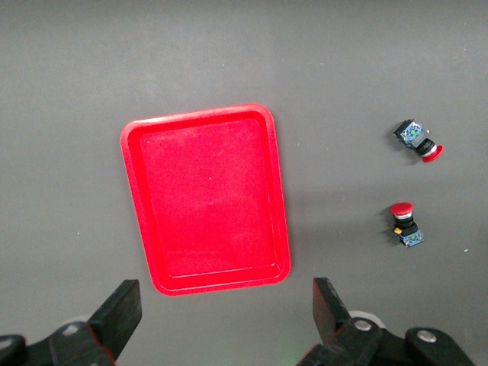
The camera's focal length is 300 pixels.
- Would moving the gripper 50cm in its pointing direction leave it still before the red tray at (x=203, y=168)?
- Nope
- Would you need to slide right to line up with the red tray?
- Nope
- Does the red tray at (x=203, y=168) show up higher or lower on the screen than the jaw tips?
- Higher
